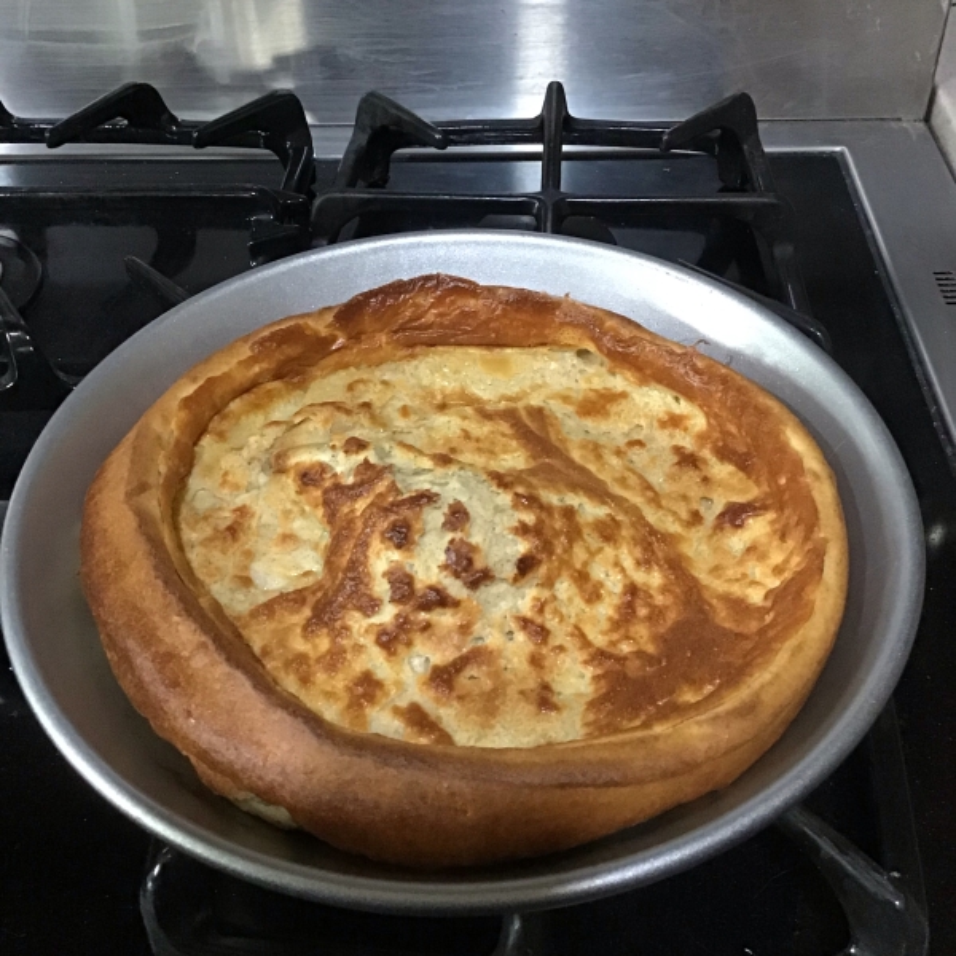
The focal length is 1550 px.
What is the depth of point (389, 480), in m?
0.517
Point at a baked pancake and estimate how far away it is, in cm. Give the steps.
Pixel: (464, 569)
Endpoints: (82, 569), (840, 575)
Size in the image = √((840 - 82)² + (575 - 569)²) = 758 px
Real size ≈ 24.5 cm
Distance = focal length · real size / size in the image = 1550 · 24.5 / 758 = 50.1 cm
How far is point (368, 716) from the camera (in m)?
0.469
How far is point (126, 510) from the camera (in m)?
0.491
